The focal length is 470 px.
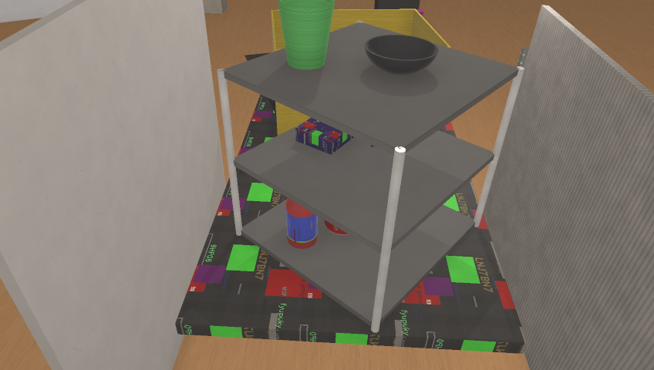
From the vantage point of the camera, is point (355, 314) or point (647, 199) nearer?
point (355, 314)

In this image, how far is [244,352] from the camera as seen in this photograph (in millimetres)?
1374

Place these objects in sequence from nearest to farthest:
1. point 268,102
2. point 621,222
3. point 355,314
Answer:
point 355,314 < point 621,222 < point 268,102

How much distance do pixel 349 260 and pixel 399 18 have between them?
0.800 metres

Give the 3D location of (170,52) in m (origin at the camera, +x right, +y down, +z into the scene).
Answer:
(-0.396, -0.336, 1.191)

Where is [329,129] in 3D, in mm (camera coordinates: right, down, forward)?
(5, -96, 804)

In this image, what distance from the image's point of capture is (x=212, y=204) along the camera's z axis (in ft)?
5.462

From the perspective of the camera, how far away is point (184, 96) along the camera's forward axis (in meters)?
1.313

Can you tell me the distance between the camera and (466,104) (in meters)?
0.613

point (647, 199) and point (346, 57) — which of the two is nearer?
point (346, 57)

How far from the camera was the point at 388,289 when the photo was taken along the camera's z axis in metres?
0.756

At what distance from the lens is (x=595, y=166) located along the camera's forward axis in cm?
106.4

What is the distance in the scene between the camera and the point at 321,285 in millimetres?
759

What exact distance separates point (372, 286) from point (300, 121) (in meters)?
0.509

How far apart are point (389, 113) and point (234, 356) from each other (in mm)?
1034

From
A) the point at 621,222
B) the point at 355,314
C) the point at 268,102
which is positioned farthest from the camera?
the point at 268,102

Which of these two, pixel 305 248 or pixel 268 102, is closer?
pixel 305 248

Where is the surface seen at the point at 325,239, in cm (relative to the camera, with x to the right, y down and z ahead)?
(-0.2, 9.8, 84.7)

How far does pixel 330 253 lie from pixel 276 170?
0.181 metres

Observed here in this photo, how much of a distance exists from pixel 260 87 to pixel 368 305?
367mm

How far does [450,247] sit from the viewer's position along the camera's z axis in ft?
2.750

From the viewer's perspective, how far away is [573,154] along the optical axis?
116.4 cm

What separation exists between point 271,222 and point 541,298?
85.5cm
